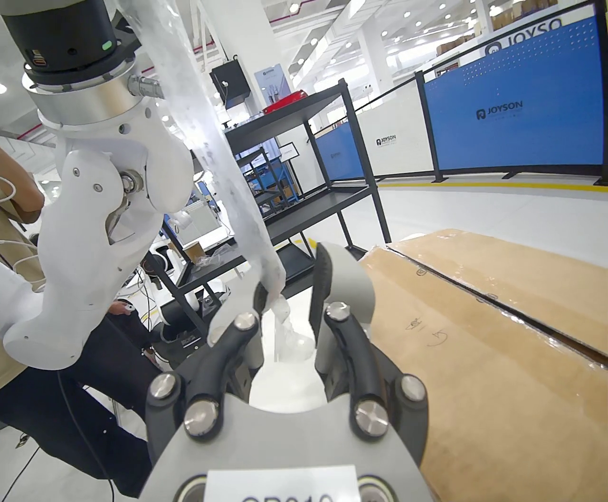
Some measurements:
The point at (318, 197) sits 40 in from the camera.
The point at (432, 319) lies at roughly 8 in from the camera.
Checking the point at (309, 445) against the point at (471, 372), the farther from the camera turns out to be the point at (471, 372).
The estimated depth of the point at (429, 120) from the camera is 90 in.
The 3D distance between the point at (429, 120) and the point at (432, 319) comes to 111 in.
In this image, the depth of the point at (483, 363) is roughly 6 in.
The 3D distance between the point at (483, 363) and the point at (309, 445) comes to 7 in.
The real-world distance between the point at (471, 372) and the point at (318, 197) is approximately 36 in.
